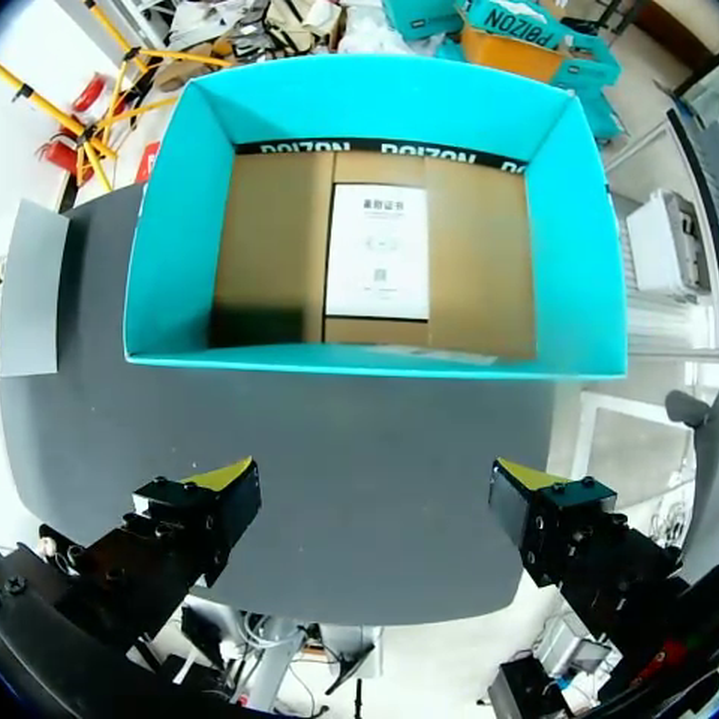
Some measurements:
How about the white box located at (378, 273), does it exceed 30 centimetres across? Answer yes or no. no
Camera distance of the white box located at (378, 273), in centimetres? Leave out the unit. 34.6
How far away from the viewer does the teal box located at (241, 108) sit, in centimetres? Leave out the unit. 24.7
